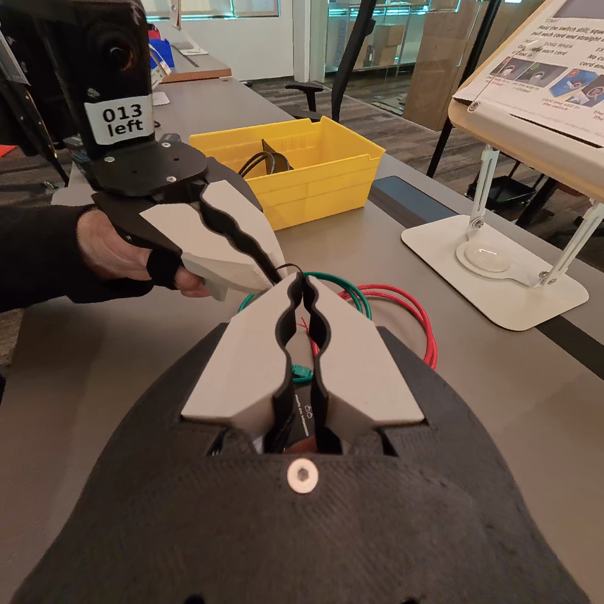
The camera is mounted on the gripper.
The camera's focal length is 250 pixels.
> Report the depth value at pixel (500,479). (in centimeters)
Approximately 5.3 centimeters
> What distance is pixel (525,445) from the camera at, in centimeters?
Approximately 23.2 centimeters
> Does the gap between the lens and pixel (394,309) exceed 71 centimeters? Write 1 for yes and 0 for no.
0
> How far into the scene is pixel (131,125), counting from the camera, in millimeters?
Approximately 168 millimeters
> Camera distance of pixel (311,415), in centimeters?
Approximately 22.7 centimeters
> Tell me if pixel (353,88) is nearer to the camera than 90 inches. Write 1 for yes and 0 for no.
0
